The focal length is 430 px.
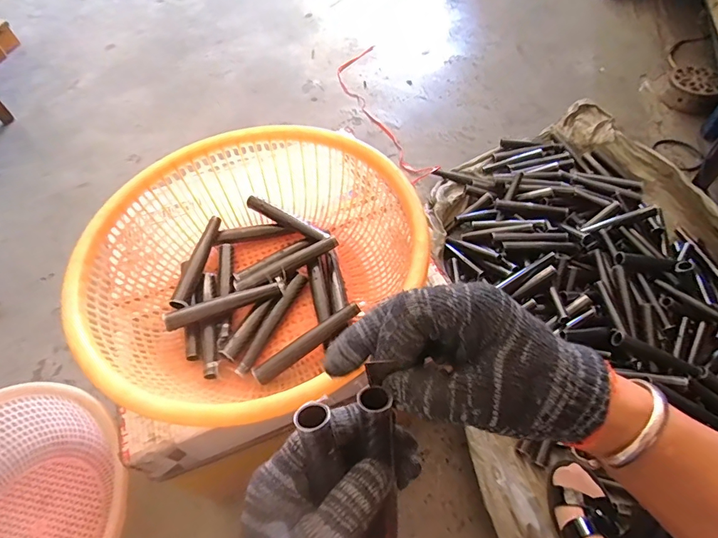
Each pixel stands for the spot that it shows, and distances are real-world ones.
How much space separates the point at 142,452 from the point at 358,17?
62.61 inches

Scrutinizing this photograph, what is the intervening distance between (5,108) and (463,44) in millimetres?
1456

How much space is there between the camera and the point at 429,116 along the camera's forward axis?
48.39 inches

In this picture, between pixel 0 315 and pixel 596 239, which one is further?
pixel 0 315

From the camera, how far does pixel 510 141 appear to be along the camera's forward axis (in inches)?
42.55

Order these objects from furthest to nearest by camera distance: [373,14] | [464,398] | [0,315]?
[373,14], [0,315], [464,398]

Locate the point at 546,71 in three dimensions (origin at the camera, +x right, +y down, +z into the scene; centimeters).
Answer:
(56.2, -59.4, 128.9)

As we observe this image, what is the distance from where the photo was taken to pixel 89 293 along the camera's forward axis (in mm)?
491

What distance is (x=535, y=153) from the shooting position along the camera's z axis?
106.4 cm

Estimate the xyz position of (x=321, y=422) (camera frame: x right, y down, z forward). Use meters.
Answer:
(-0.019, 0.076, 0.214)

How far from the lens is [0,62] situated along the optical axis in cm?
155.5

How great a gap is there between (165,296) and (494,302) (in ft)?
1.675

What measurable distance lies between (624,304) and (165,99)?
4.575 ft

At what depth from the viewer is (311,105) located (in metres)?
1.309

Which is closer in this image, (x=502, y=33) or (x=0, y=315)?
(x=0, y=315)

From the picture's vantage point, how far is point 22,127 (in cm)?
136.5

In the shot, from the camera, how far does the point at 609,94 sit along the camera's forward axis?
1.223 metres

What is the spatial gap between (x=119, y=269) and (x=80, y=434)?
43.5cm

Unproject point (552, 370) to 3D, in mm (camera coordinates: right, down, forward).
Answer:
(97, 51, 216)

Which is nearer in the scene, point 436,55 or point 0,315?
point 0,315

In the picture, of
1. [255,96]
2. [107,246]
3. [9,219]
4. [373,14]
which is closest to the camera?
[107,246]

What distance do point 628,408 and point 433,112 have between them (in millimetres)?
1151

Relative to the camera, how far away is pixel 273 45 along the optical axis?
1.519 meters
